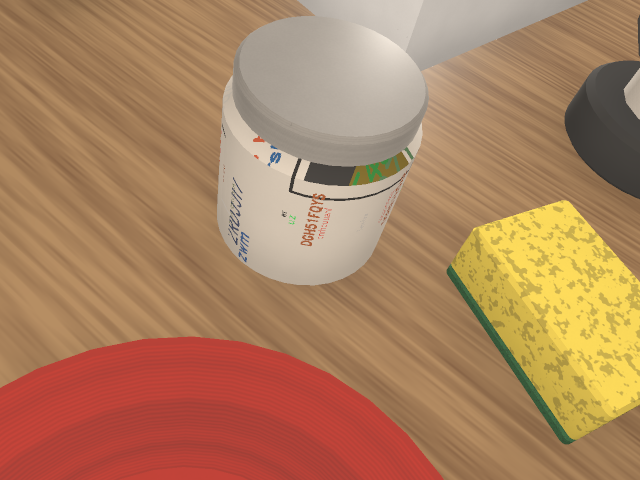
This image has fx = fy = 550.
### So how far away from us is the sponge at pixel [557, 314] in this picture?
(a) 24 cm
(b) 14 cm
(a) 24 cm

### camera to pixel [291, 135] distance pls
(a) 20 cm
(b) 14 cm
(a) 20 cm

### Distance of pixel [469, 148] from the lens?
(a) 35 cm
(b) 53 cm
(a) 35 cm

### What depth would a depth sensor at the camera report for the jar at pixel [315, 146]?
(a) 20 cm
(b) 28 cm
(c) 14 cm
(a) 20 cm

